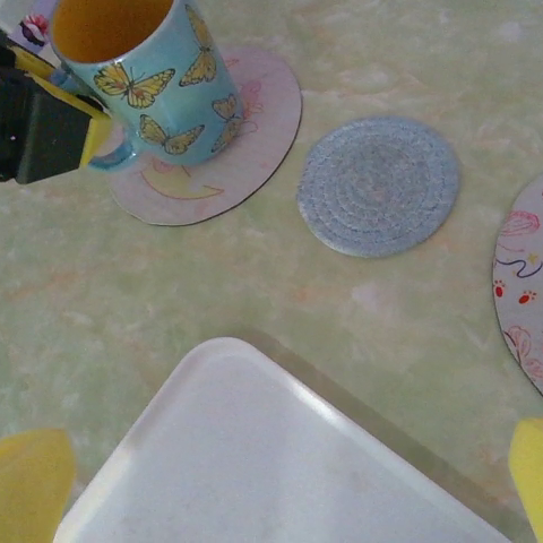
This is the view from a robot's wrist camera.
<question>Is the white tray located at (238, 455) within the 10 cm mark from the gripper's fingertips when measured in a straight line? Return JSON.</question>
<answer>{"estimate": false}</answer>
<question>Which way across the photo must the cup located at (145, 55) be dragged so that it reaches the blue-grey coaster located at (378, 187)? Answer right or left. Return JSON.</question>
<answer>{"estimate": "right"}</answer>
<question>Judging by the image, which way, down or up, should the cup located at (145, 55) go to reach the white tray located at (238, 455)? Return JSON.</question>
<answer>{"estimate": "down"}</answer>
